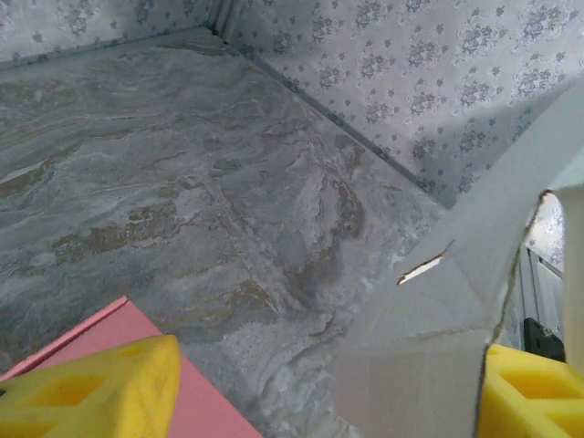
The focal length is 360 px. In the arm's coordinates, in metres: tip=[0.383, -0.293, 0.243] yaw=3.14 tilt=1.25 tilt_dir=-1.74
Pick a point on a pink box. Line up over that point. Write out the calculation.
Pink box: pixel (203, 414)
Going straight down, the gripper lands: below the picture
Error right in the picture ~ 0.017 m
Error up in the picture ~ 0.034 m
Picture right, in the arm's axes = (cos(yaw), sin(yaw)) = (cos(3.14), sin(3.14)) = (-1.000, 0.002)
Picture up, in the arm's axes = (-sin(yaw), cos(yaw)) = (-0.002, -1.000)
Move = error right * picture right + error up * picture up = 0.017 * (-1.000, 0.002) + 0.034 * (-0.002, -1.000) = (-0.017, -0.034) m
Goal = tip + move = (0.383, -0.293) + (-0.017, -0.034) = (0.366, -0.327) m
Distance to move = sqrt((-0.017)**2 + (-0.034)**2) = 0.038 m
Lined up to begin with (within 0.02 m)? 0.038 >= 0.02, so no
